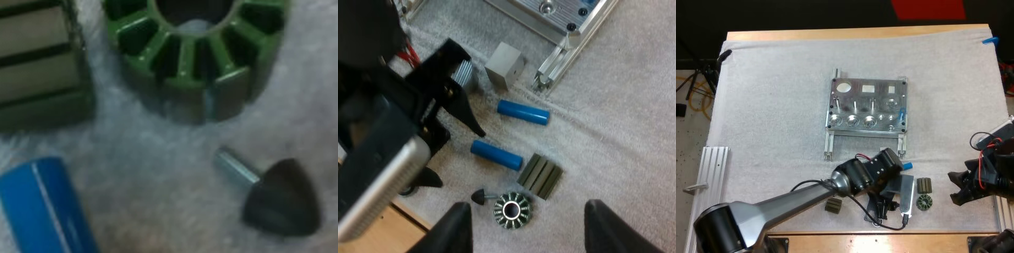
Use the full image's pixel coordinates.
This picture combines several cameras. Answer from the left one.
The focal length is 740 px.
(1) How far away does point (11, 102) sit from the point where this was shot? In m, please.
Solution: The depth is 0.169 metres.
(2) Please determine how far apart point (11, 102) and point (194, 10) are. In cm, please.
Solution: Roughly 4.6 centimetres in a straight line.
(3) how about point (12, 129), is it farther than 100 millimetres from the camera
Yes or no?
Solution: Yes.
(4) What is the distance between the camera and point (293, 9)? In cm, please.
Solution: Maybe 19.8 centimetres.
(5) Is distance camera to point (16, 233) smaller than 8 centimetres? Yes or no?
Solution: No.
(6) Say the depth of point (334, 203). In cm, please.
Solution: Point (334, 203) sits about 18.5 centimetres away.
